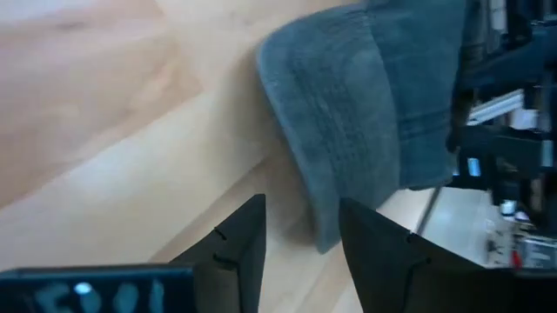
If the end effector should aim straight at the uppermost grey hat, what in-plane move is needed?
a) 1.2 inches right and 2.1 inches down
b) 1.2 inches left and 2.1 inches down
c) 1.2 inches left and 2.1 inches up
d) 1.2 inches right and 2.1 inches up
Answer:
d)
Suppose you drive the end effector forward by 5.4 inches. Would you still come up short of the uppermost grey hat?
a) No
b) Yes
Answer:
a)
